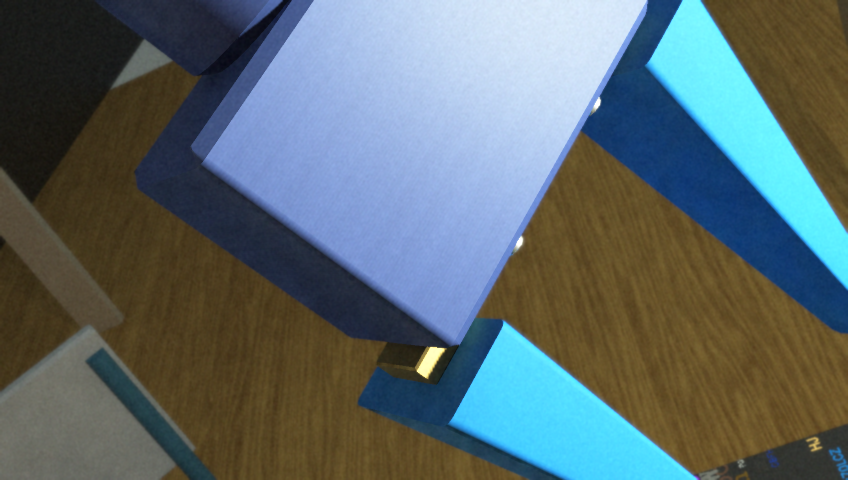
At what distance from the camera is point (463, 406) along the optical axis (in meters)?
0.193

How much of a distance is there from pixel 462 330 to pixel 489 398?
0.59 inches

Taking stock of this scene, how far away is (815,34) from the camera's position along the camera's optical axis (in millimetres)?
2657

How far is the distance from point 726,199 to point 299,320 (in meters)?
2.465

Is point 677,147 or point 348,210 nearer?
point 348,210

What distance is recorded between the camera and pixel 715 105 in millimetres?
227

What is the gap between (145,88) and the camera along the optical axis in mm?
4413

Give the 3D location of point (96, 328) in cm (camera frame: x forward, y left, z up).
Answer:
(303.4, 94.7, -25.6)

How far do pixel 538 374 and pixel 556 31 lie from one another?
6.6 centimetres

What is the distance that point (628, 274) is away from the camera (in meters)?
2.279

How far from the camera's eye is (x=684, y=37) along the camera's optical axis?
22.1cm

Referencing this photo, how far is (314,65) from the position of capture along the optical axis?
0.178m

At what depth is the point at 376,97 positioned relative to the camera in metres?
0.184

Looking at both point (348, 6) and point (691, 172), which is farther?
point (691, 172)

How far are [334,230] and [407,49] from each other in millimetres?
35

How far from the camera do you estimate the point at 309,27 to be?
7.02 inches

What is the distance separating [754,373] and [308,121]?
6.175 feet

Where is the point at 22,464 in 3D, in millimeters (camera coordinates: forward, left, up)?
(1335, 511, -286)

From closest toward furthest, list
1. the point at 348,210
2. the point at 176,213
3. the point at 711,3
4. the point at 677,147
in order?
the point at 348,210 → the point at 176,213 → the point at 677,147 → the point at 711,3

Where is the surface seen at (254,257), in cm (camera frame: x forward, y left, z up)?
(20.7, 3.3, -0.3)

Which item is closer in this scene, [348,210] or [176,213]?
[348,210]

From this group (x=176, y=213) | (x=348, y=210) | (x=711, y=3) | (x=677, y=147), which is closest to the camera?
(x=348, y=210)
